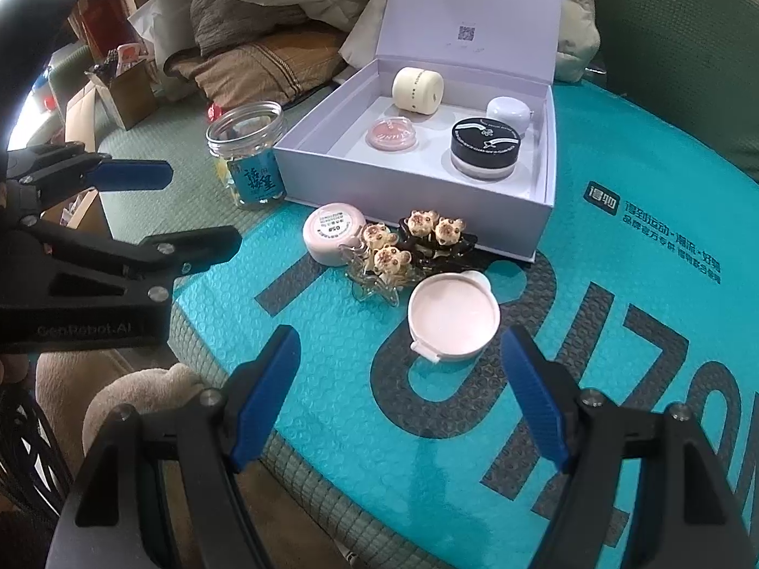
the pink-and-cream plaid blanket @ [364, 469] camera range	not in view
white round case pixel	[452, 315]
